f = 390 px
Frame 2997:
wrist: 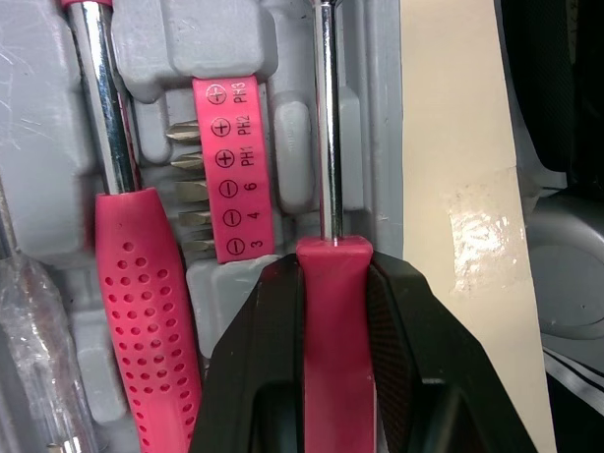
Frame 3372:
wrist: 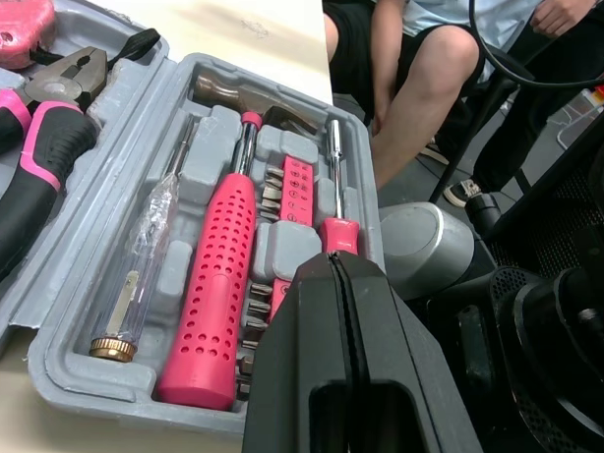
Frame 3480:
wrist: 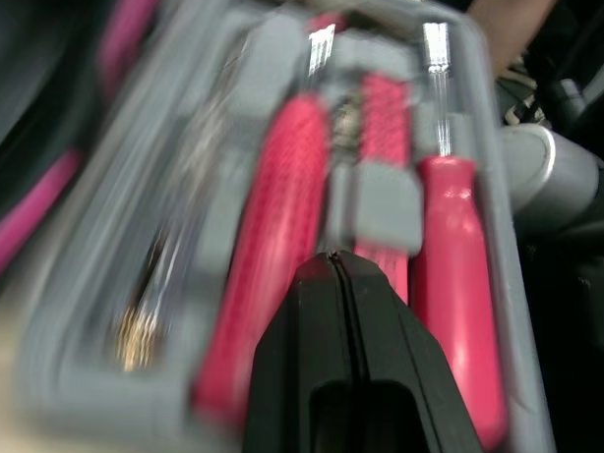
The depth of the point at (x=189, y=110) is 4.5 in.
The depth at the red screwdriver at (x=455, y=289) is 4.2 in.
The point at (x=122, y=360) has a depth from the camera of 3.2 in.
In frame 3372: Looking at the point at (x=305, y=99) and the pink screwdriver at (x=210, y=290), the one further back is the point at (x=305, y=99).
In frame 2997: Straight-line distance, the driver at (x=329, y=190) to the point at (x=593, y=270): 8.9 in.
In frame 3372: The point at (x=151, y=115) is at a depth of 6.9 in.
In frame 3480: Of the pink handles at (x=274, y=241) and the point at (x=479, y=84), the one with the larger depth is the point at (x=479, y=84).
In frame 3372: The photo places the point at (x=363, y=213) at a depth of 8.0 in.
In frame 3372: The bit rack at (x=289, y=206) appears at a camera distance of 7.2 in.
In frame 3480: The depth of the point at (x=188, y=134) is 4.4 in.
